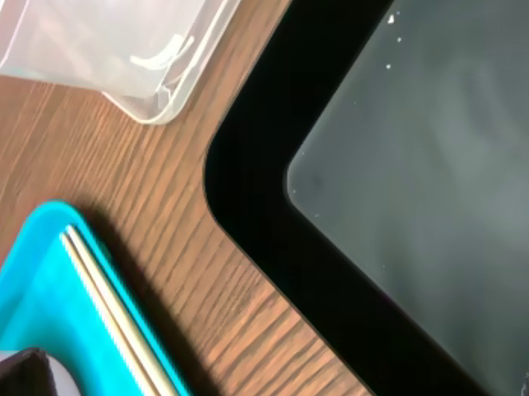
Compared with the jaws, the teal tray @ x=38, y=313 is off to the left.
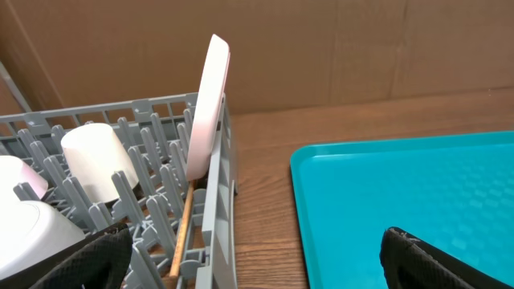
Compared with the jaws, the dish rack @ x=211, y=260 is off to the left.
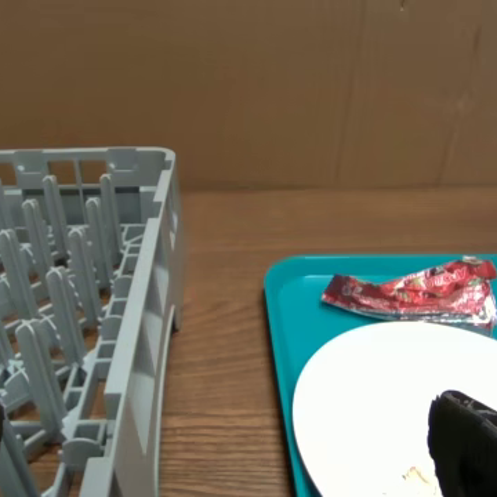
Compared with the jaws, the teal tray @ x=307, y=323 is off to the right.
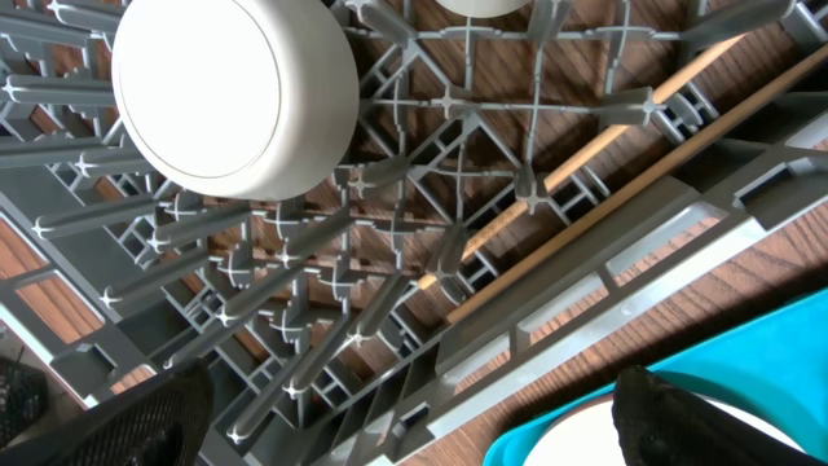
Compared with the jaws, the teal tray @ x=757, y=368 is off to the right.
